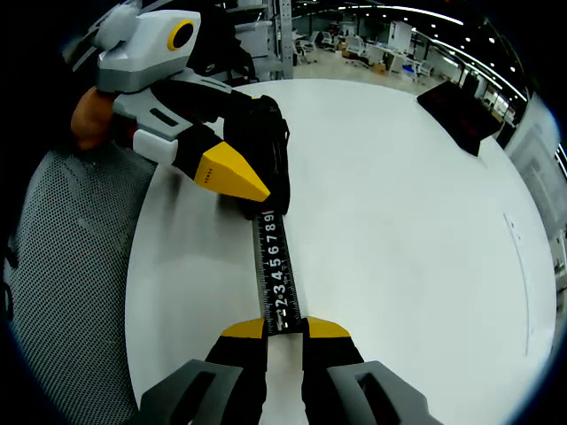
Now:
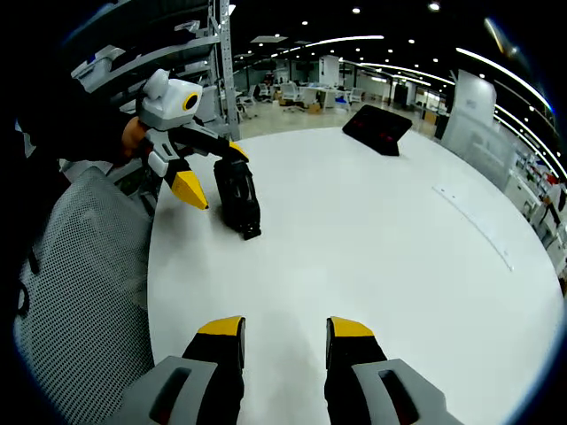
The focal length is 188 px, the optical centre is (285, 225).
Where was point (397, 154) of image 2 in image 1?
[475, 154]
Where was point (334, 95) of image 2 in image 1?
[402, 61]
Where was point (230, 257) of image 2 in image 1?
[227, 259]
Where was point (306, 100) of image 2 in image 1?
[372, 58]
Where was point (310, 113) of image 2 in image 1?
[374, 72]
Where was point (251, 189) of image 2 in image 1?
[279, 160]
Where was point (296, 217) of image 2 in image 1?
[343, 213]
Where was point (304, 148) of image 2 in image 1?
[370, 106]
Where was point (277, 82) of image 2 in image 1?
[343, 34]
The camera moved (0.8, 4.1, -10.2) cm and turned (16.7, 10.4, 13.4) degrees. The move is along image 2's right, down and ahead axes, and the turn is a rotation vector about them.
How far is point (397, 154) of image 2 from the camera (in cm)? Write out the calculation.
In image 1: (475, 154)
Lens distortion: too large to triangulate
Depth by eye ~ 45.4 cm
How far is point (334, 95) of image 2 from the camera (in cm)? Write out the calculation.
In image 1: (402, 61)
Lens distortion: too large to triangulate
Depth by eye ~ 349.3 cm
